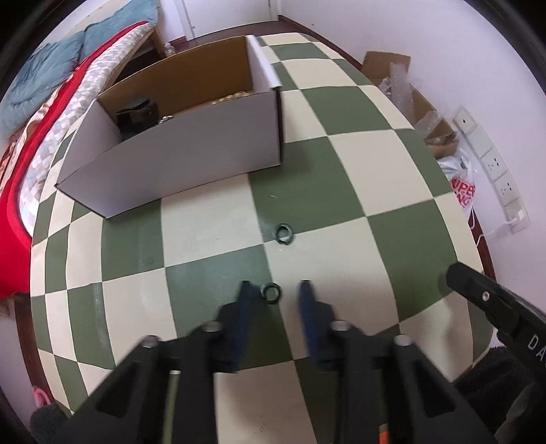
distance camera to the point at (178, 119) (meters) = 0.093
line length the open box seen at (191, 150) to the point at (365, 279) (meters) = 0.142
the point at (325, 380) vs the point at (101, 297) closest = point at (325, 380)
deeper of the point at (365, 279) and the point at (163, 131) = point at (365, 279)
estimated depth of the open box seen at (191, 150) (meters) = 0.120
range to the point at (343, 262) (meters) = 0.133
